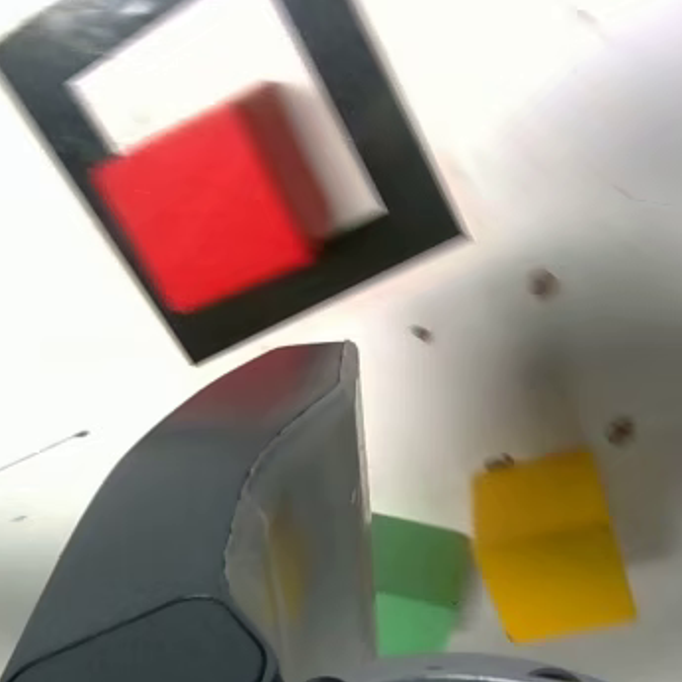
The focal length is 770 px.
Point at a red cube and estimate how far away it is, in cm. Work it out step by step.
Position in the image: (218, 204)
Edges: (181, 125), (257, 284)
Apparent span = √((257 − 181)² + (284 − 125)²) = 176 px
Real span ≈ 4.0 cm
Depth = focal length × real span / apparent span = 770 × 4.0 / 176 = 17.5 cm
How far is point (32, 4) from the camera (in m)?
0.204
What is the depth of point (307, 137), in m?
0.212
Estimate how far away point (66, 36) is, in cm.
20.7
